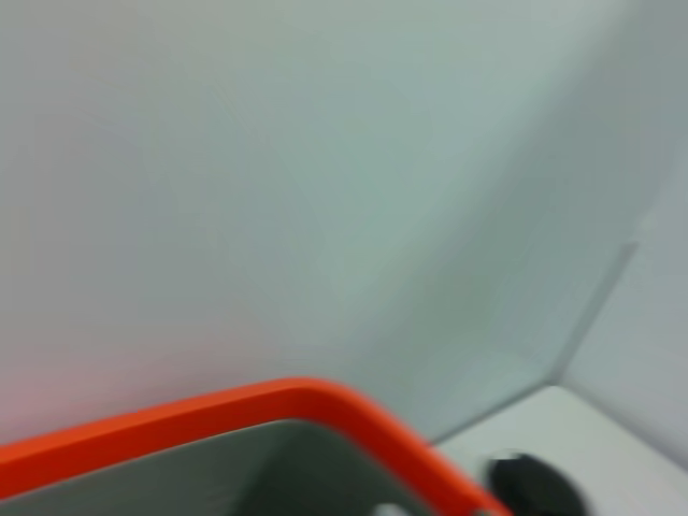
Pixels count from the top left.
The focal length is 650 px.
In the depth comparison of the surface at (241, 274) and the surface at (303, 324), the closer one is the surface at (241, 274).
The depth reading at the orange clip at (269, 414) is 358 mm.
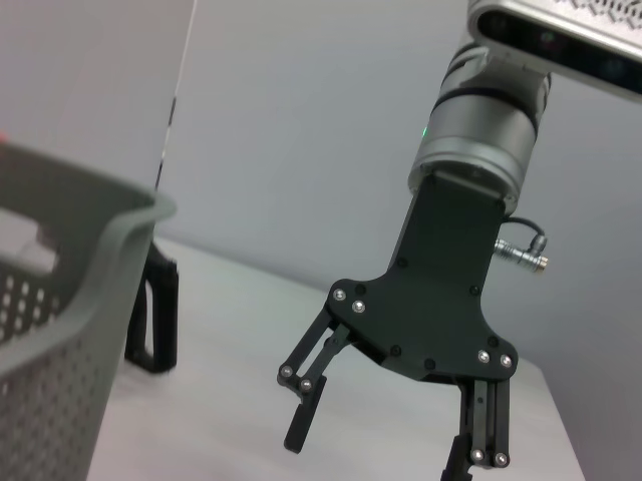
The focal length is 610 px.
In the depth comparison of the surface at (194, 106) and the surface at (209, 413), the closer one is the surface at (209, 413).
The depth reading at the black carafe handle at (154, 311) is 462 mm.
